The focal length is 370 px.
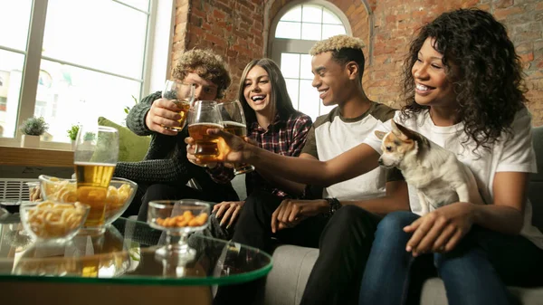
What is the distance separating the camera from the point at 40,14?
2.75 metres

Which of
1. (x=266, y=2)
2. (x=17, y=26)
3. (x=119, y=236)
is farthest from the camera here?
(x=266, y=2)

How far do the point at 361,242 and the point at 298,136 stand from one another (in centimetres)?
84

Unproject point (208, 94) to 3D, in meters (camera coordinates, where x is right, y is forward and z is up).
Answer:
(-0.32, 1.90, 0.29)

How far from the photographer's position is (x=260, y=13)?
4.00 m

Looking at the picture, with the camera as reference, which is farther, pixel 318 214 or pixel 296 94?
pixel 296 94

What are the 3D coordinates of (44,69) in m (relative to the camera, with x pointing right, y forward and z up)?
(-1.72, 2.84, 0.63)

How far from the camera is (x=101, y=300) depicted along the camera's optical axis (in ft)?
2.22

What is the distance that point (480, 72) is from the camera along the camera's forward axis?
3.46 feet

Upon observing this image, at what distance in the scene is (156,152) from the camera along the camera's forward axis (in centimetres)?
176

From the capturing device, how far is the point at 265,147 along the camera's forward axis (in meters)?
1.78

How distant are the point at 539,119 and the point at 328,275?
3208mm

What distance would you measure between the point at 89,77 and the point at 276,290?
273 cm

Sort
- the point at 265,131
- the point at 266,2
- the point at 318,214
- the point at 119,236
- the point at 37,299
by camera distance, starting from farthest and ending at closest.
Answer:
the point at 266,2
the point at 265,131
the point at 318,214
the point at 119,236
the point at 37,299

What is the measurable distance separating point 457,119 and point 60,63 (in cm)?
292

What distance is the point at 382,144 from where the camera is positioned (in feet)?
3.37

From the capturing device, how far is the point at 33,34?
8.96 ft

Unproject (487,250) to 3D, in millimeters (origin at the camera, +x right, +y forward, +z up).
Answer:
(491, 849, -222)

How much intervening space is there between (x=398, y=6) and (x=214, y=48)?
6.64 ft

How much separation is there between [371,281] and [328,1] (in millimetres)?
4044

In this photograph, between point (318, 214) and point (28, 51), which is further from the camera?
point (28, 51)

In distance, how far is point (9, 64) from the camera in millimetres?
2656

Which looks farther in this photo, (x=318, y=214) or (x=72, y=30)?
(x=72, y=30)
